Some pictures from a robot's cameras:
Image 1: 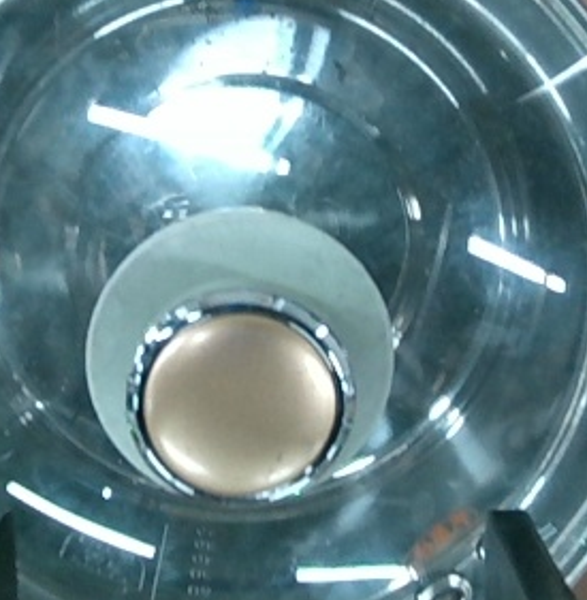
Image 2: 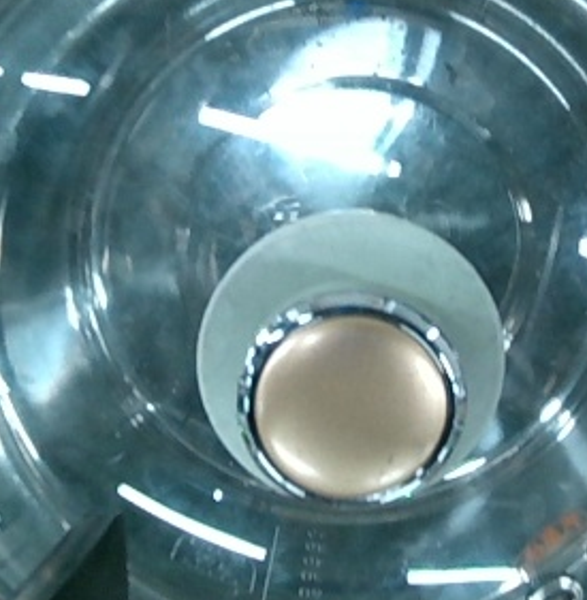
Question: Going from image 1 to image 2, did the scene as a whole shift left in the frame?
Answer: no

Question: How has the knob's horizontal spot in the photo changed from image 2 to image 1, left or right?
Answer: left

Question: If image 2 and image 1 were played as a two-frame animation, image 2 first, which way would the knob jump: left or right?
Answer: left

